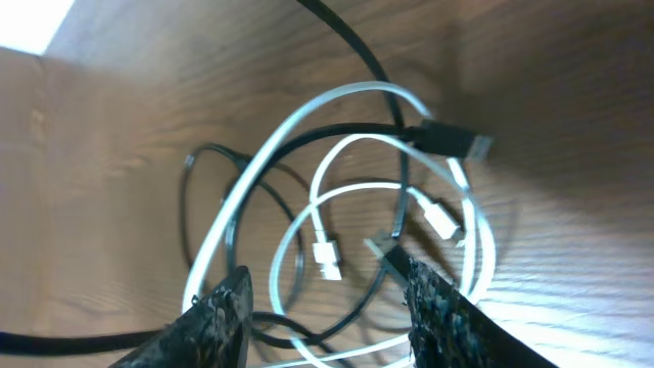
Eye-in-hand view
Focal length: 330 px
* **the black plug at (456, 138) horizontal side vs hand:** right
* **tool tip to the black plug at (456, 138) along axis:** 8.5cm
* **gripper-frame vertical shift to the black plug at (456, 138):** 2.3cm up
